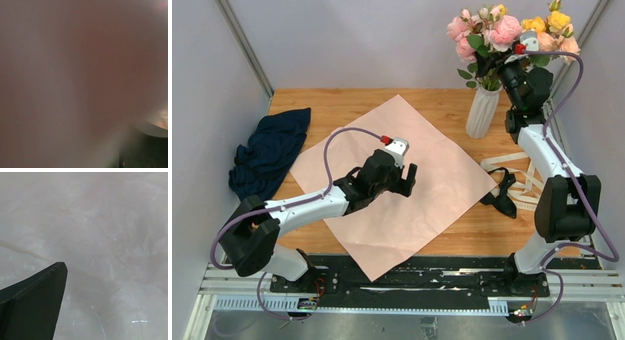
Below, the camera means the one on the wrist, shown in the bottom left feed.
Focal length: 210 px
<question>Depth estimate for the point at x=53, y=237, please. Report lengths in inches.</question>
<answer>10</answer>
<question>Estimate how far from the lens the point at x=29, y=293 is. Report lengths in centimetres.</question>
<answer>10</answer>
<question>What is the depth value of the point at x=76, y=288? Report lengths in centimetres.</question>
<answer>26</answer>
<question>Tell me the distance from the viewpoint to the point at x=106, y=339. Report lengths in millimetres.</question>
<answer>248</answer>
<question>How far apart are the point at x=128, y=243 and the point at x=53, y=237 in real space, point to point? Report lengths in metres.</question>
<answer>0.09</answer>
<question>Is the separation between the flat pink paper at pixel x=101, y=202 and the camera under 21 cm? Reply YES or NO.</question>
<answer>NO</answer>
